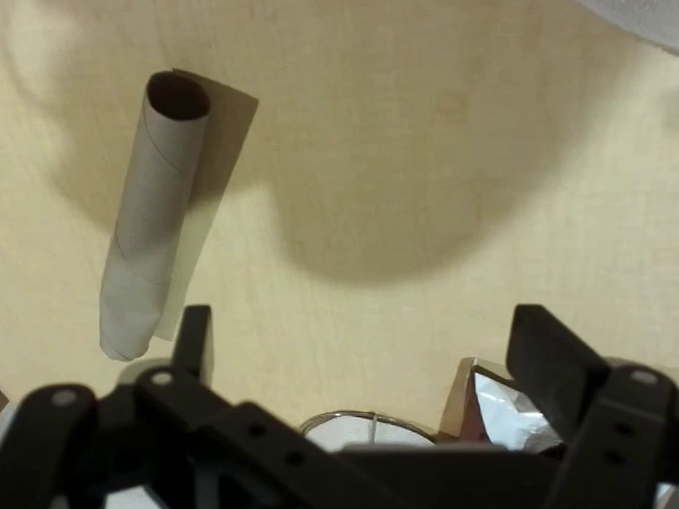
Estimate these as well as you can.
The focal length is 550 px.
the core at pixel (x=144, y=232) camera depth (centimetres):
38.1
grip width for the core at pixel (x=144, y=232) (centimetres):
4.3
